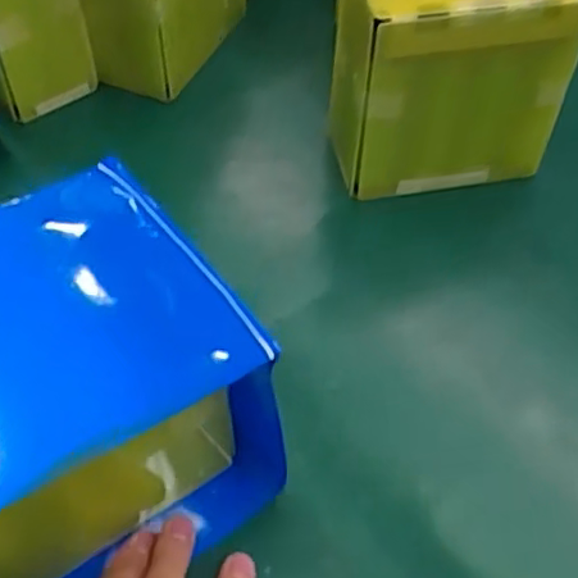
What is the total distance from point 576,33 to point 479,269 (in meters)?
0.161

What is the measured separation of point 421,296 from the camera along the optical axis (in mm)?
516

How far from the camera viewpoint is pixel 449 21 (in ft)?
1.460

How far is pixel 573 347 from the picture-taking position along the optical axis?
1.714 ft

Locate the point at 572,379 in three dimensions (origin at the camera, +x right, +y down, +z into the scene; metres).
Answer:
(0.190, 0.061, 0.516)

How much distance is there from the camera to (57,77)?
1.794 feet

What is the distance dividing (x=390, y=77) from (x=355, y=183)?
9.3 cm

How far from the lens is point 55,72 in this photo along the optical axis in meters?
0.543

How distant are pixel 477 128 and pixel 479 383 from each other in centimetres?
17.0

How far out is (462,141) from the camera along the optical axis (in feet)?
1.716

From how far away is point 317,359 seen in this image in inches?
18.54

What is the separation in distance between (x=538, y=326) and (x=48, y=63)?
38.5cm

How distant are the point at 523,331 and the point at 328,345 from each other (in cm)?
14.2

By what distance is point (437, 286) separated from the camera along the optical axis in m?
0.521

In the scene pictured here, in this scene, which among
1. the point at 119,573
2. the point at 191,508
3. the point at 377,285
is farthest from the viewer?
the point at 377,285

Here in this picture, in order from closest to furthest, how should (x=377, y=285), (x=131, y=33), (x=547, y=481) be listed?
(x=547, y=481) < (x=377, y=285) < (x=131, y=33)

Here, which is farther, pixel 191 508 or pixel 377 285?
pixel 377 285

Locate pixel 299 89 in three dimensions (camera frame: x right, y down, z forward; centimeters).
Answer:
(0.8, -15.6, 59.8)

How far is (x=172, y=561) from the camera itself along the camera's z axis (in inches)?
14.45

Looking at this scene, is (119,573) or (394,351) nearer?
(119,573)

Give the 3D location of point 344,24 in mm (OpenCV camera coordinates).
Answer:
(35, -169, 490)

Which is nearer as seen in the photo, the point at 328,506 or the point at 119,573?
the point at 119,573

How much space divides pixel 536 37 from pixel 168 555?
0.361 metres
